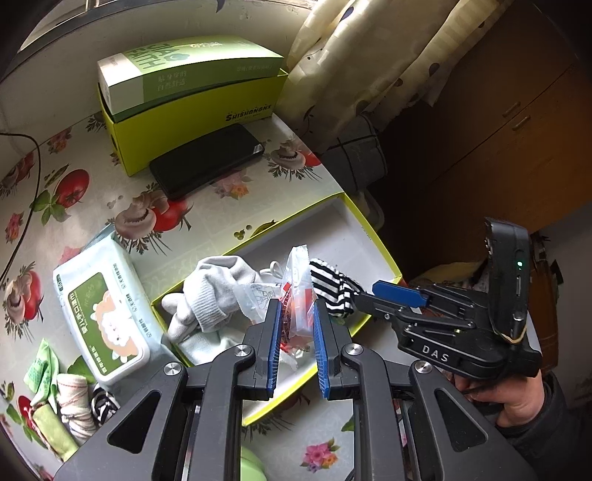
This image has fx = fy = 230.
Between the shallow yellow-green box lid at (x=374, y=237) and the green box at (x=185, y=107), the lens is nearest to the green box.
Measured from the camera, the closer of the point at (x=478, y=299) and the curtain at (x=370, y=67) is the point at (x=478, y=299).
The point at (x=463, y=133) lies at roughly 58.5 cm from the camera.
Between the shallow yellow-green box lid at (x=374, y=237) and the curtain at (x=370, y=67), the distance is 33.1 cm.
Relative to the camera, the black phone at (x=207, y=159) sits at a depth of 28.5 cm.
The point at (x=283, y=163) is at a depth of 34.2 cm.
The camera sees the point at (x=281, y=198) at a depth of 31.5 cm.
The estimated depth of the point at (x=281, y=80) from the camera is 29.6 cm.
